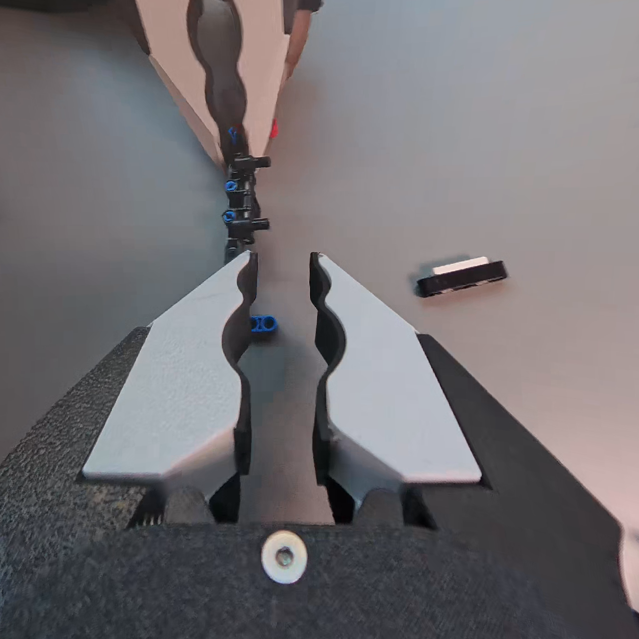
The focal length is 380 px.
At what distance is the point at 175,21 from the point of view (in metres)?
0.148

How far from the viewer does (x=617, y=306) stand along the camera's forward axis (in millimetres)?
179

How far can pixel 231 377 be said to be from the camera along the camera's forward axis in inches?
3.18

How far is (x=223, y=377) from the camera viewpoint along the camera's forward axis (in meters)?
0.081

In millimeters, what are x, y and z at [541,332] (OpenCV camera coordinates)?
(96, 4, 178)

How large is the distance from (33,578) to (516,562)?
2.58 inches

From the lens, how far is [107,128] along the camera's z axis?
0.698 feet

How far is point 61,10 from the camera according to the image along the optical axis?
234 mm

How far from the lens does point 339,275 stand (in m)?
0.118

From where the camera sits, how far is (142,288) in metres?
0.190

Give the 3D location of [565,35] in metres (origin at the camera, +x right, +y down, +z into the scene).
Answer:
(0.134, -0.158, 0.211)

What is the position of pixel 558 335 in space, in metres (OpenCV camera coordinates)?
(0.103, 0.006, 0.178)

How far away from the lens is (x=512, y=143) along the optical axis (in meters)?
0.199

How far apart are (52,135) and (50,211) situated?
0.178 feet
